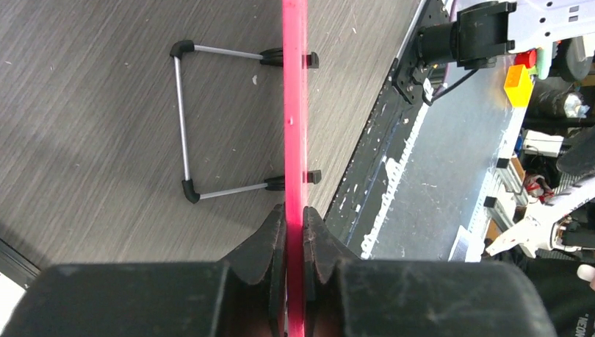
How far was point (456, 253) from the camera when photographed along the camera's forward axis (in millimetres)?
742

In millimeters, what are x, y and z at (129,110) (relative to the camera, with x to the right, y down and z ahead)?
(-151, -52, 285)

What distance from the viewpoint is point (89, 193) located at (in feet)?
0.893

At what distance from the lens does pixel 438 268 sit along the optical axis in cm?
3.4

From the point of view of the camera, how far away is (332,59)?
43.3 centimetres

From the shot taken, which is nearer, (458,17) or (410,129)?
(458,17)

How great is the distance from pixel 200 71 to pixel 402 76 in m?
0.340

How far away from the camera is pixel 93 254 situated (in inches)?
10.95

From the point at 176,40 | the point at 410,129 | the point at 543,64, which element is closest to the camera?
the point at 176,40

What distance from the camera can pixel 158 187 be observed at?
30.7 cm

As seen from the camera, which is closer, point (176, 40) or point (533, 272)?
point (176, 40)

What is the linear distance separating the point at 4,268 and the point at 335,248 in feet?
0.876

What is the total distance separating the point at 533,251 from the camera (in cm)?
94.6

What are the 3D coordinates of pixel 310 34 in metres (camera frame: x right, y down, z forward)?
(0.016, -0.170, 0.404)

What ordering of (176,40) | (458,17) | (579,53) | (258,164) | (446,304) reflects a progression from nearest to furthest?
(446,304), (176,40), (258,164), (458,17), (579,53)

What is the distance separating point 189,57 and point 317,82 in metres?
0.170

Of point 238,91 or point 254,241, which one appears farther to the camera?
point 238,91

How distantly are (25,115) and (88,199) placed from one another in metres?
0.079

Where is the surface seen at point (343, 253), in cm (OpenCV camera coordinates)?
(1.2, 2.3, 8.5)

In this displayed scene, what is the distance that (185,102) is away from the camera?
31.5 cm

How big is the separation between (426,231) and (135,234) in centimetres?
54.3

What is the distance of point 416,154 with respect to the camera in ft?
1.921

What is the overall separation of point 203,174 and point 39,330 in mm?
313
